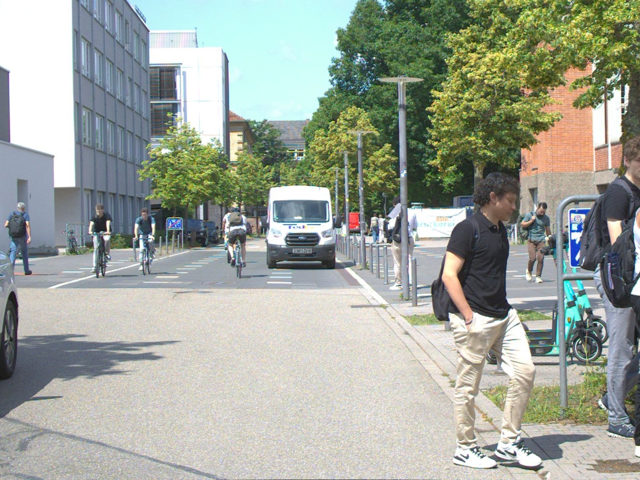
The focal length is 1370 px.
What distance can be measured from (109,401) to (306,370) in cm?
276

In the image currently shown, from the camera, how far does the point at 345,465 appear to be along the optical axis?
8.44m

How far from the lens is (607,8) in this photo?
9397 millimetres

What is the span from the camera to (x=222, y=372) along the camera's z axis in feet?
43.5

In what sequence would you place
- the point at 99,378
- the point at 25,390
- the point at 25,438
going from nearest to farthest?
the point at 25,438, the point at 25,390, the point at 99,378

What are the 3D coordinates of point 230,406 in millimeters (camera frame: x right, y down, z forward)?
(-735, 1349, 11205)

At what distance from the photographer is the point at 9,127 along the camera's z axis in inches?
2316

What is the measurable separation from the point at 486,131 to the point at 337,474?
1154 cm

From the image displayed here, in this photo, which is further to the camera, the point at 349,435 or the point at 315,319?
the point at 315,319

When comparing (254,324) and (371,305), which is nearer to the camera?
(254,324)

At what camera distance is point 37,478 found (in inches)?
320

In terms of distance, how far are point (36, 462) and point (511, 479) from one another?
2.94 m

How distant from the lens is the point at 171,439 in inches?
368

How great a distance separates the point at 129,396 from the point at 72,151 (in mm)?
57677

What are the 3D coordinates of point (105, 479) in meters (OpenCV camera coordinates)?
(-1.25, 1.39, 7.98)

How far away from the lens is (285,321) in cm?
1969

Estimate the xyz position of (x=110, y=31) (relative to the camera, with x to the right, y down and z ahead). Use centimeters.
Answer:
(-1184, -1167, 7726)

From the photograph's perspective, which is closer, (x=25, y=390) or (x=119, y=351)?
(x=25, y=390)

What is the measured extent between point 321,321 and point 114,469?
38.1 feet

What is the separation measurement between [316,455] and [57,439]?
207 cm

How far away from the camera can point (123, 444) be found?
9156 millimetres

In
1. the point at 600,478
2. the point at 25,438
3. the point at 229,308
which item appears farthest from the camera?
the point at 229,308

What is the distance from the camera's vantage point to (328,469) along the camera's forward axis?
8318 mm
